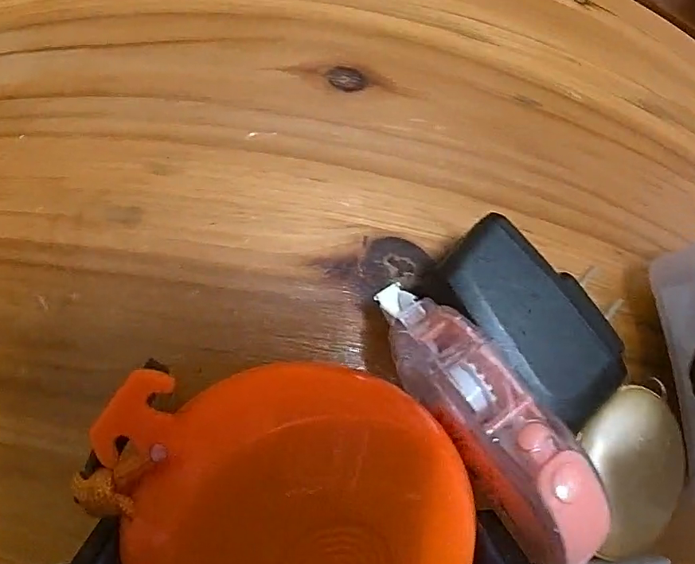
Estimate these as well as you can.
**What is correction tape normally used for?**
It is used to cover writing mistakes on paper with a white strip.

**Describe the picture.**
A round orange object with a cord, a pink correction tape, a black case and a gold oval object sit on a wooden surface, with part of a pale container at the right edge.

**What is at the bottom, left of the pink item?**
It is a round, bright orange object with a hooked tab and a cord attached.

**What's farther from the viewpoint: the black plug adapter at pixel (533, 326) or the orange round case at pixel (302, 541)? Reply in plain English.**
The farther one is the black plug adapter.

